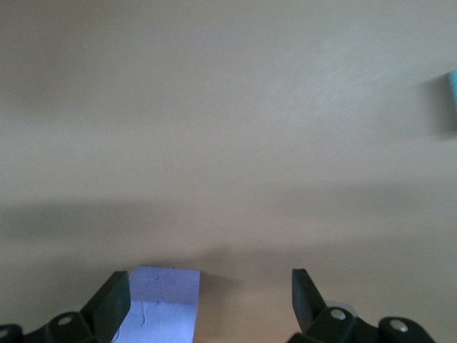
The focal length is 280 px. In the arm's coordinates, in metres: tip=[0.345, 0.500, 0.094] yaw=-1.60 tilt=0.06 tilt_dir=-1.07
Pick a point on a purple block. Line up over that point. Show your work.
Purple block: at (163, 300)
Where the gripper would land: (212, 227)
Gap right in the image ≈ -0.038 m
Gap up in the image ≈ -0.041 m
Image right, in the arm's axes = (cos(yaw), sin(yaw)) = (cos(-1.60), sin(-1.60)) = (-0.029, -1.000)
Image up, in the arm's axes = (-sin(yaw), cos(yaw)) = (1.000, -0.029)
Move = gap right × image right + gap up × image up = -0.038 × (-0.029, -1.000) + (-0.041) × (1.000, -0.029) = (-0.040, 0.039) m
Goal = tip + move = (0.345, 0.500) + (-0.040, 0.039) = (0.305, 0.539) m
Distance to move = √((-0.040)² + 0.039²) = 0.056 m
Lined up to begin with (within 0.02 m)? 0.056 ≥ 0.02, so no
